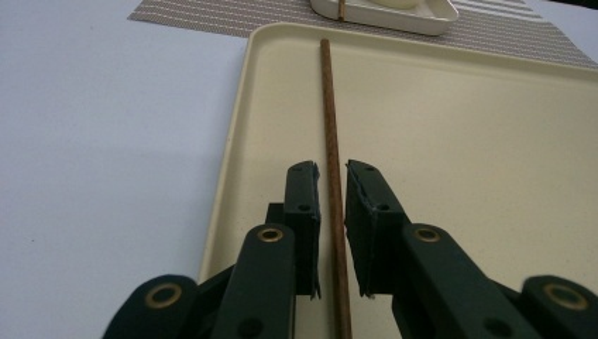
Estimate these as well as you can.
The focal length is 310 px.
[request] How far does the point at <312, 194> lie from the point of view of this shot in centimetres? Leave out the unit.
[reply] 8.6
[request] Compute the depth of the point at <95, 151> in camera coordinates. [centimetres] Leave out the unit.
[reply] 14.3
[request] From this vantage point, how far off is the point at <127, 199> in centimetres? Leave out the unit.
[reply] 12.9
